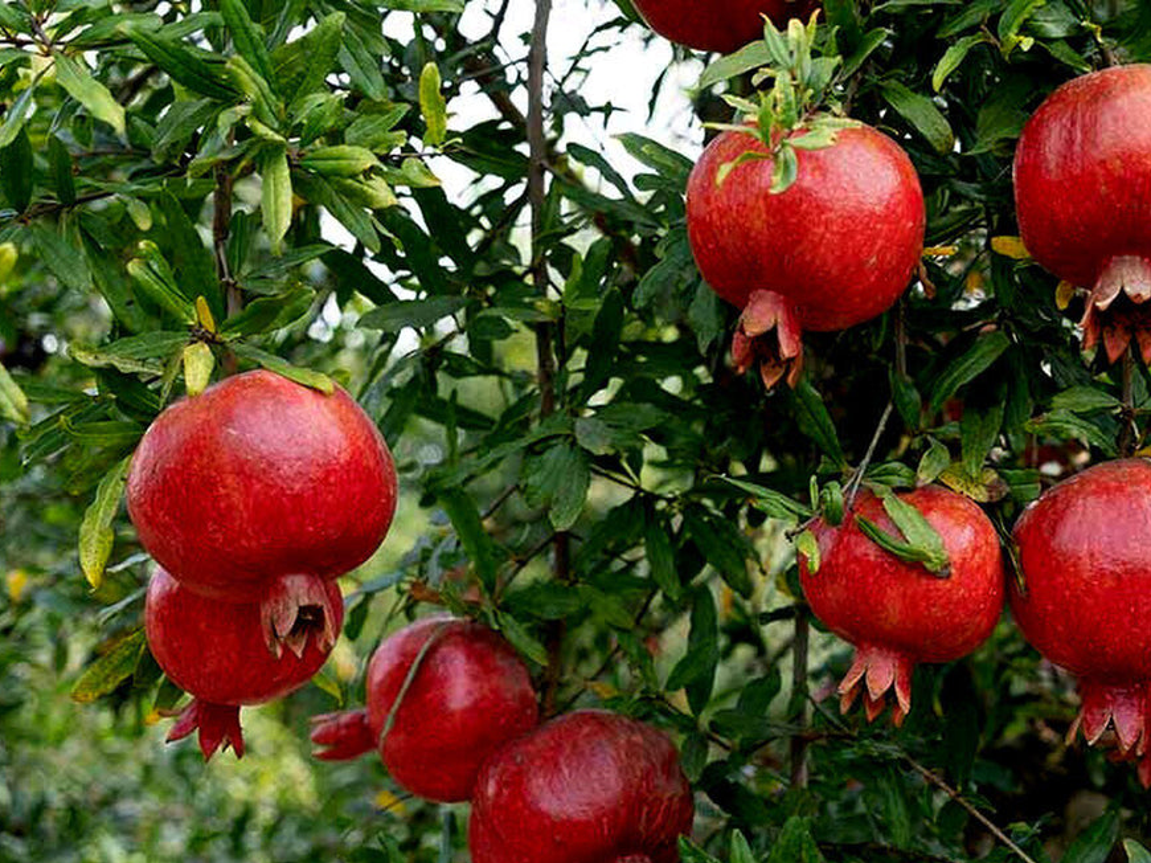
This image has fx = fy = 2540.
The Euclidean distance from the ripe pomegranate @ (x=1131, y=193) to the green leaf @ (x=101, y=523) measures 16.4 inches.
Looking through the camera, the ripe pomegranate @ (x=1131, y=193) is about 36.7 inches away.
The camera sees the surface at (x=1134, y=232) at a depth of 37.1 inches.
The distance between the lens and the surface at (x=875, y=539) is 38.4 inches.
